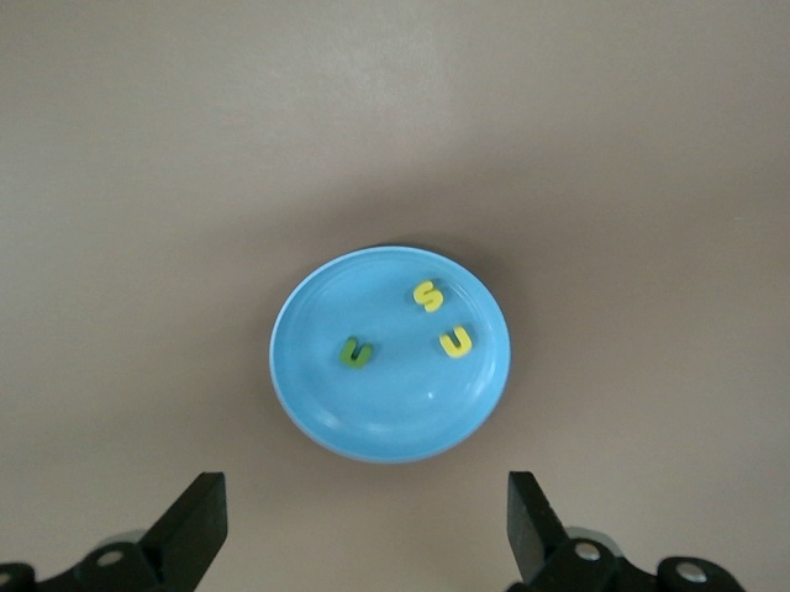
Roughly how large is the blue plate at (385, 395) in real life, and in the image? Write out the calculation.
Real size ≈ 19.7 cm
Opposite edges: (269, 354), (509, 354)
Apparent size = 509 - 269 = 240 px
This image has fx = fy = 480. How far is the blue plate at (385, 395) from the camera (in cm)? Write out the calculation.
Distance from the camera = focal length * real size / apparent size = 480 * 19.7 / 240 = 39.4 cm
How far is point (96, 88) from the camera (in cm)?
33.6
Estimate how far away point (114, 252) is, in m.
0.376
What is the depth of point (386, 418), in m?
0.430
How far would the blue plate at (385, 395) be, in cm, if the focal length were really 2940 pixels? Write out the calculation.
Distance from the camera = focal length * real size / apparent size = 2940 * 19.7 / 240 = 241.3 cm
